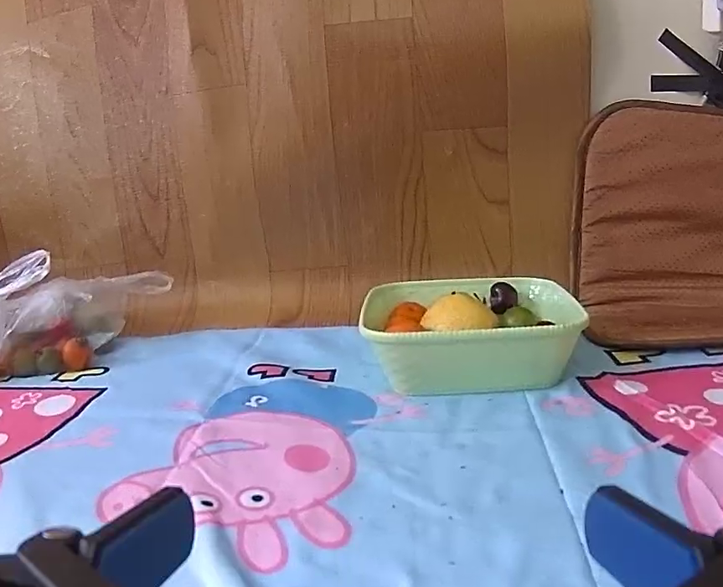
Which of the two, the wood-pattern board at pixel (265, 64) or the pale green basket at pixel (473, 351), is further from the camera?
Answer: the wood-pattern board
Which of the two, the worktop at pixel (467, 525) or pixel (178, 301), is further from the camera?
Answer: pixel (178, 301)
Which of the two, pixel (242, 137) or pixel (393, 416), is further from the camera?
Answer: pixel (242, 137)
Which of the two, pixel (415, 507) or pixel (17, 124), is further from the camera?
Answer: pixel (17, 124)
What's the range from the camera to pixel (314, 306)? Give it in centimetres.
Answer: roughly 67.7 centimeters
